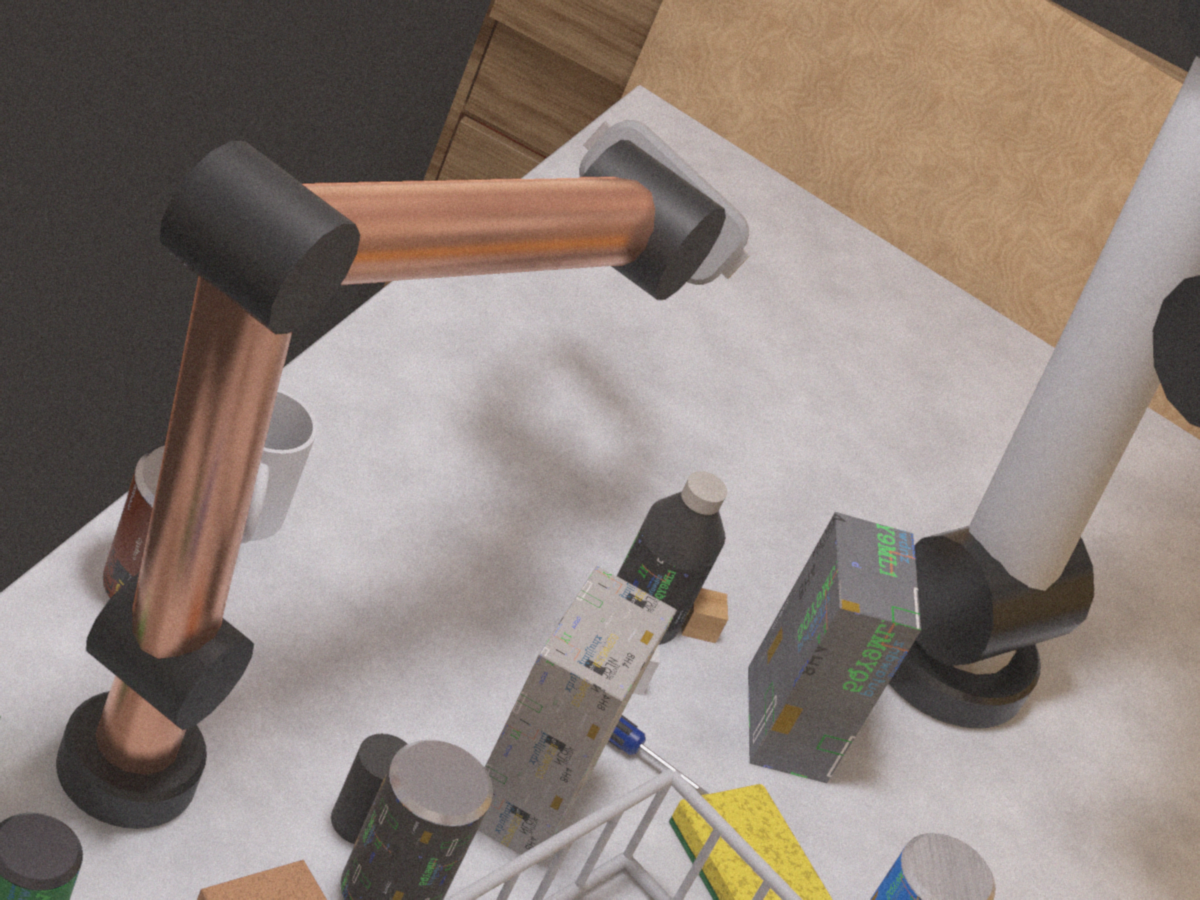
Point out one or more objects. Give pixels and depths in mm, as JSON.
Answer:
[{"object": "block", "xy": [706, 616], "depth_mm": 1990}, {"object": "box", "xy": [833, 647], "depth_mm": 1851}]

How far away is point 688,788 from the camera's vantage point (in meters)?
1.756

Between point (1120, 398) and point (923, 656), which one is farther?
point (923, 656)

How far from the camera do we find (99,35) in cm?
334.9

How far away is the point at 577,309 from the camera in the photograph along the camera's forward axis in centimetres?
224.0

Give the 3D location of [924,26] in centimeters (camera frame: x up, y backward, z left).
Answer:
(36.5, -234.0, -27.9)

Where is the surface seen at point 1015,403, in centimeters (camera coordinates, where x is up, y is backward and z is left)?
(4.0, -235.1, -35.9)

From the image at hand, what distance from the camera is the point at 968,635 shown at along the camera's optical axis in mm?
1975

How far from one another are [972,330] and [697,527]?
576mm

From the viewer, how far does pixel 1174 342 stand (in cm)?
164.6

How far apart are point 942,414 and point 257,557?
2.188 ft

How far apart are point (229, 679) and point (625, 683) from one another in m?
0.246

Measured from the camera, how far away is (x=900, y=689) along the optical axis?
2.029 m

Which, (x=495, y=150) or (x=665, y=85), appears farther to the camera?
(x=495, y=150)

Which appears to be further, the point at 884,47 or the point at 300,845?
the point at 884,47

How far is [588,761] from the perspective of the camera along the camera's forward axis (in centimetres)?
173.2

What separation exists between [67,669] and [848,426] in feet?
2.434

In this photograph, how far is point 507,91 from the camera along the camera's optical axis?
269.5 centimetres
